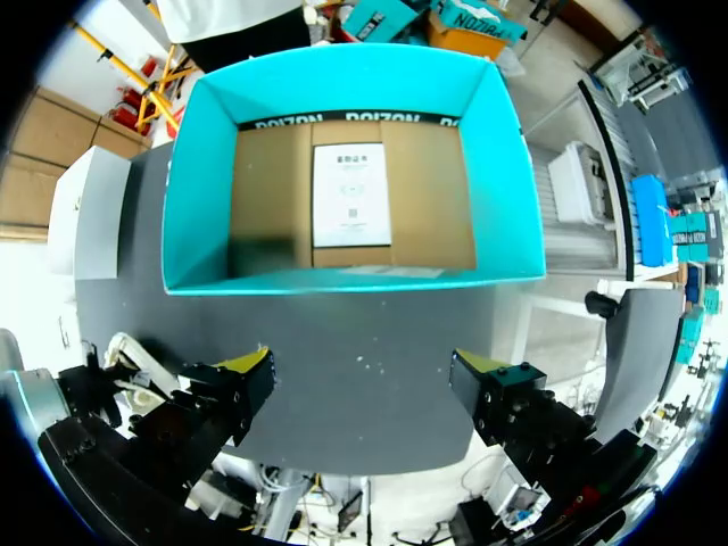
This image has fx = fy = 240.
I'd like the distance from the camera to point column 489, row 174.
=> 27.4 cm
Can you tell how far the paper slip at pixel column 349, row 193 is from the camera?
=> 34.4 cm
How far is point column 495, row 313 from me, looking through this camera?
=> 34.9 cm
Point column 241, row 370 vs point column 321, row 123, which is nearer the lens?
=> Point column 241, row 370
